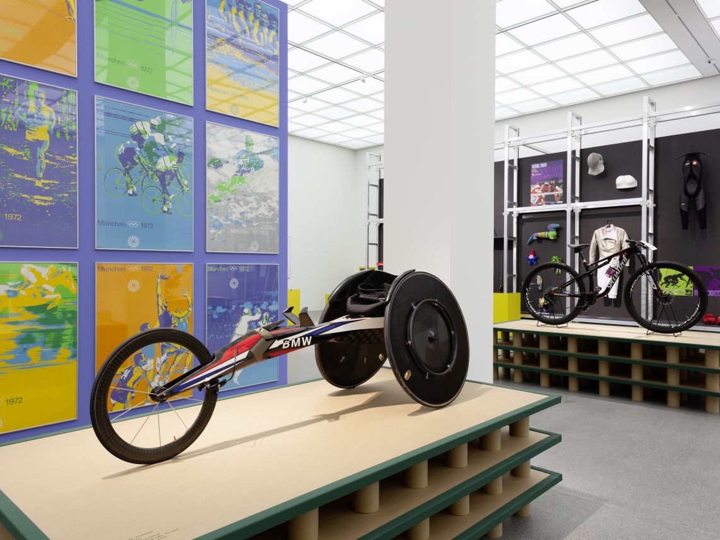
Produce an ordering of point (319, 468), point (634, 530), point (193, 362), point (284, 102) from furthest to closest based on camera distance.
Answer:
point (284, 102) > point (193, 362) > point (634, 530) > point (319, 468)

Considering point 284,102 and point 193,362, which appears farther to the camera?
point 284,102

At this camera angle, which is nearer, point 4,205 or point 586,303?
point 4,205

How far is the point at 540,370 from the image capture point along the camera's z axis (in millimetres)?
4525

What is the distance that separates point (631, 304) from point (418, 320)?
352 cm

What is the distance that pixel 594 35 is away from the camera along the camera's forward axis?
6.50 m

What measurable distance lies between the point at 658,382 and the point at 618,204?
412 centimetres

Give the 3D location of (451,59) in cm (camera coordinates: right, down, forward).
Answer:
(47, -109, 255)

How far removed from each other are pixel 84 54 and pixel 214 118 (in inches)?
35.0

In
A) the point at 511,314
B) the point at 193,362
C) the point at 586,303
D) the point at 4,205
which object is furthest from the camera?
the point at 511,314

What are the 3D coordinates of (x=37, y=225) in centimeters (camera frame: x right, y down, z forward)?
(-184, -25, 271)

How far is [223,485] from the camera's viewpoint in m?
1.13

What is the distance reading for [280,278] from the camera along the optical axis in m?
3.92

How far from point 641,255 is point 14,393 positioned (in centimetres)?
504

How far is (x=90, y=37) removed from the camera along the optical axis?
2.88 meters

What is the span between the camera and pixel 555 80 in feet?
26.2

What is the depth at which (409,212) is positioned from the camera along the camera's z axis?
2738mm

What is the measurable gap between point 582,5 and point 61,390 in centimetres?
648

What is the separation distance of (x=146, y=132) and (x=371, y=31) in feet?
13.7

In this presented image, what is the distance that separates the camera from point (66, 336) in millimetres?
2818

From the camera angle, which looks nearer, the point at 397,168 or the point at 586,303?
the point at 397,168

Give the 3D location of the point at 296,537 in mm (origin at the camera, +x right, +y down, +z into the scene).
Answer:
(-148, 619, 1124)

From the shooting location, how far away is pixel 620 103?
8632mm
